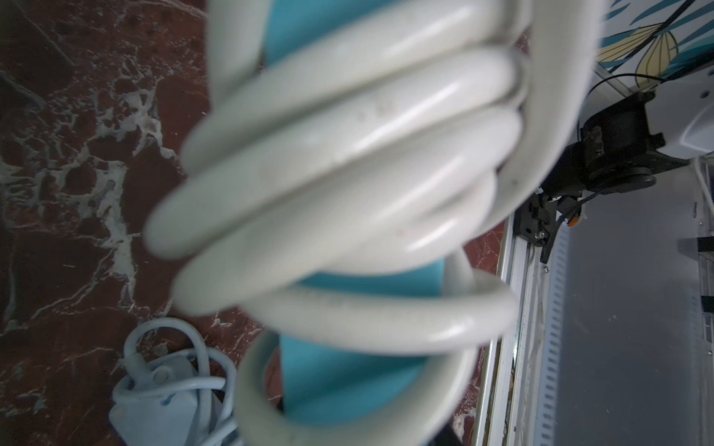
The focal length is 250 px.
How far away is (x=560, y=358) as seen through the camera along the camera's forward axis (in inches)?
14.21

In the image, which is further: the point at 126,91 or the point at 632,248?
the point at 632,248

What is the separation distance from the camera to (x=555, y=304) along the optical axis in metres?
0.374

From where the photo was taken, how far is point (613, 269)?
431 mm

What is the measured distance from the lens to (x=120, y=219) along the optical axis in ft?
0.700

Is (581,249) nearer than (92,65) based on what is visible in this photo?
No

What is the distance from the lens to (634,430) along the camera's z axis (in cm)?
38.5

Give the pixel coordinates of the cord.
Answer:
[347, 174]

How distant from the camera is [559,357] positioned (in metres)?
0.361

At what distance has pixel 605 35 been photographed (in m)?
0.483

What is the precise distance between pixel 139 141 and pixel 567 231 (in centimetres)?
58.0

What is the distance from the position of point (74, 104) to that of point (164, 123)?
2.58 inches

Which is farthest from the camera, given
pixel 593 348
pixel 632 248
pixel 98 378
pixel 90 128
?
pixel 632 248

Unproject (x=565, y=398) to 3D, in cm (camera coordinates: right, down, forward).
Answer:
(29.6, 23.3, 35.2)

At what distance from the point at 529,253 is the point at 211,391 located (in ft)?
1.371

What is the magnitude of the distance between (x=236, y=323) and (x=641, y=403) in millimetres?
622

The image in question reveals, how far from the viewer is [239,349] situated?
22.8 centimetres

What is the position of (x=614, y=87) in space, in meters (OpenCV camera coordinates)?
(0.553, -0.271, 0.534)
